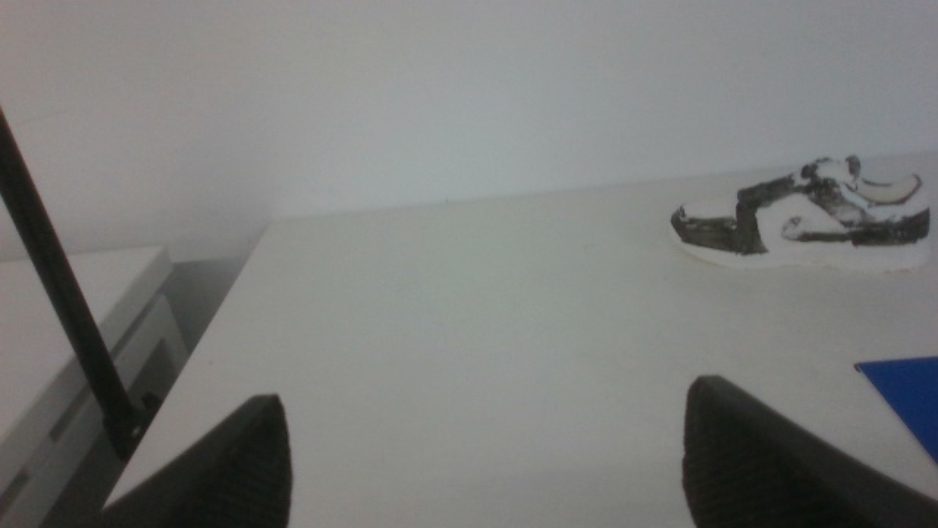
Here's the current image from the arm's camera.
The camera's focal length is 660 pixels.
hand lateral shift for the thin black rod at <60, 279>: 26.2 cm to the left
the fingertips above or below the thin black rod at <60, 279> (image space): below
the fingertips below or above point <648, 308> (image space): below
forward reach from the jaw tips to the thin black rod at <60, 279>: 29.4 cm
